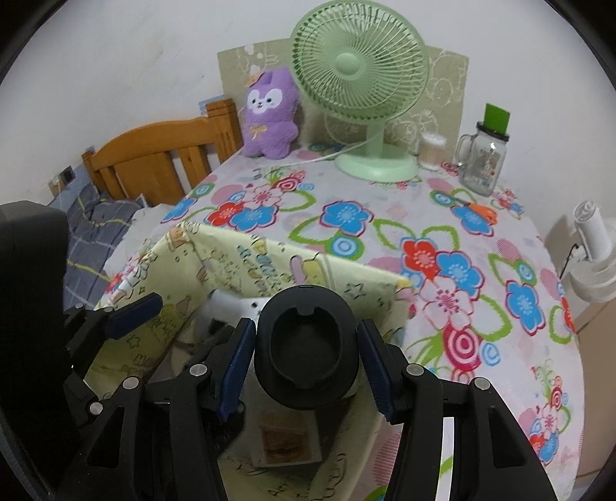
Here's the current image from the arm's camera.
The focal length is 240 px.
**Is point column 221, row 409 or is point column 344, row 237 the farther one from the camera? Answer in a sentence.**
Seen from the camera, of point column 221, row 409 and point column 344, row 237 the further one is point column 344, row 237.

**How far back from the lens is point column 336, row 224? Answer in a sentence.**
Point column 336, row 224 lies at roughly 32.7 cm from the camera.

**How far into the scene is point column 265, row 453, counting from the camera? Answer in a sentence.**
In camera coordinates, point column 265, row 453 has a depth of 11.1 cm.

**What depth does the camera see point column 381, row 299 at? Use a full sentence.**
The distance from the camera to point column 381, row 299 comes out to 15.0 cm.

**Depth reading at point column 337, row 237? Answer in a sentence.**
From the lens, point column 337, row 237 is about 30.8 cm away.

**Please tell me the depth of point column 376, row 192 as seen from the camera. Tell me briefly.**
The depth at point column 376, row 192 is 38.1 cm.

**Distance from point column 381, row 299 to point column 265, row 453? Answer in a sentence.**
Measured point to point, point column 265, row 453 and point column 381, row 299 are 12.6 cm apart.

